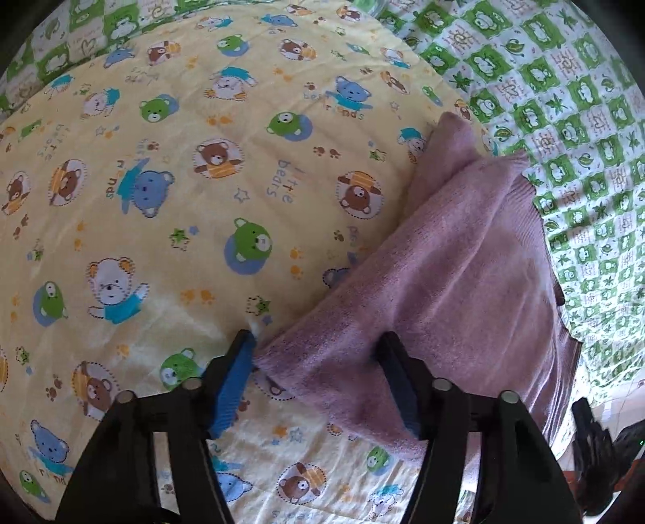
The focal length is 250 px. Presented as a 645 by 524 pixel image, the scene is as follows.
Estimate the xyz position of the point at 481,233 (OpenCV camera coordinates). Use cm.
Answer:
(11.0, -2.4, 14.1)

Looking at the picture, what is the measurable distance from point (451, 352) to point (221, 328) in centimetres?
13.5

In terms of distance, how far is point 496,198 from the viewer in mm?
150

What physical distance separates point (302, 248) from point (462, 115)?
25.1 cm

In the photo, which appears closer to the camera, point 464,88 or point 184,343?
point 184,343

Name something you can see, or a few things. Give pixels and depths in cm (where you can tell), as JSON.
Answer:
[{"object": "mauve knitted garment", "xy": [463, 274]}, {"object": "yellow bear-print blanket", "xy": [181, 201], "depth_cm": 11.4}]

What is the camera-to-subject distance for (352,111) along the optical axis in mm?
153

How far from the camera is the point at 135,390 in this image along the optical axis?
84mm

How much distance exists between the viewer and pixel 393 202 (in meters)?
0.152

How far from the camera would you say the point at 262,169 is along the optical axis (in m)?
0.134

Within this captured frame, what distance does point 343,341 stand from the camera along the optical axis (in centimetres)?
11.1

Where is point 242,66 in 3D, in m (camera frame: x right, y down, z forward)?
(-0.056, -0.149, 0.131)

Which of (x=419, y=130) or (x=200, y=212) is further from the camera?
(x=419, y=130)

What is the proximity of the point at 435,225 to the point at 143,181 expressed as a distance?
6.53 inches

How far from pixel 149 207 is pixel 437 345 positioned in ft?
0.591

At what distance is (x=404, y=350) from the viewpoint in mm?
100

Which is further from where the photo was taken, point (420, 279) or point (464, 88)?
point (464, 88)

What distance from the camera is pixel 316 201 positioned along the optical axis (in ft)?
0.460
